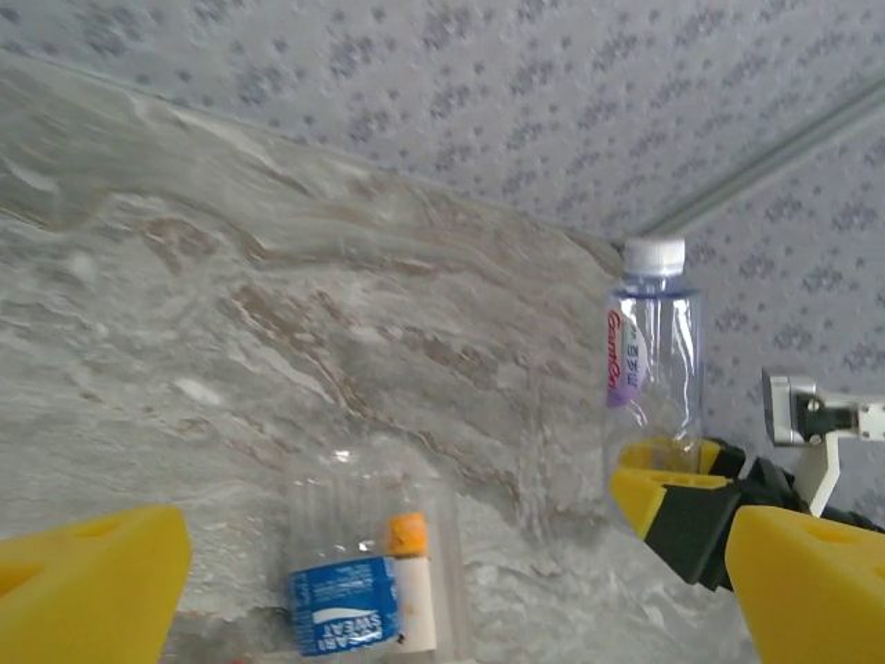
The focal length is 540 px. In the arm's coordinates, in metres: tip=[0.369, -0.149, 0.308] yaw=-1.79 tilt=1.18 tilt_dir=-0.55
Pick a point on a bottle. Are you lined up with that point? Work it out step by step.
Bottle: pixel (653, 317)
Going straight down, the gripper lands at: (113, 653)
Offset right in the image ~ 0.172 m
Offset up in the image ~ 0.155 m
Image right, in the arm's axes = (cos(yaw), sin(yaw)) = (cos(-1.79), sin(-1.79)) = (-0.217, -0.976)
Image up, in the arm's axes = (-sin(yaw), cos(yaw)) = (0.976, -0.217)
Move = offset right * image right + offset up * image up = 0.172 * (-0.217, -0.976) + 0.155 * (0.976, -0.217) = (0.114, -0.202) m
Target = tip + move = (0.369, -0.149) + (0.114, -0.202) = (0.483, -0.351) m
Length of the move = sqrt(0.114**2 + (-0.202)**2) = 0.232 m
Lined up (within 0.02 m)? 0.232 >= 0.02, so no
